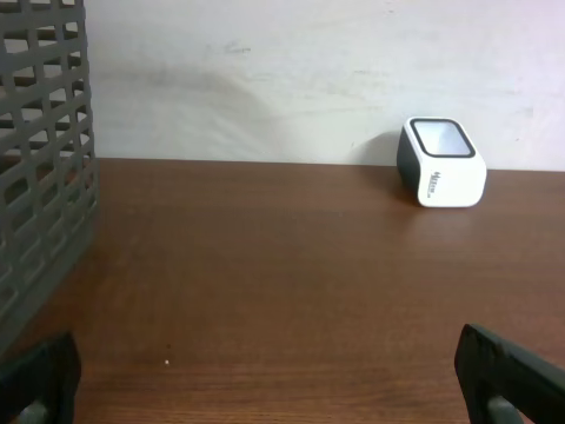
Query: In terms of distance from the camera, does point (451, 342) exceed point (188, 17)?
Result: No.
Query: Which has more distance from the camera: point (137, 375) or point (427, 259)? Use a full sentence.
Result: Of the pair point (427, 259) and point (137, 375), the one farther out is point (427, 259).
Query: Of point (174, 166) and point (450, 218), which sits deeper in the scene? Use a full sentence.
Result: Measured from the camera, the farther of point (174, 166) and point (450, 218) is point (174, 166).
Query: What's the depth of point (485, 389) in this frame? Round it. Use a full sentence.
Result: In camera coordinates, point (485, 389) has a depth of 8 centimetres.
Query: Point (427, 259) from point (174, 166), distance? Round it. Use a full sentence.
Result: Point (427, 259) and point (174, 166) are 40 centimetres apart.
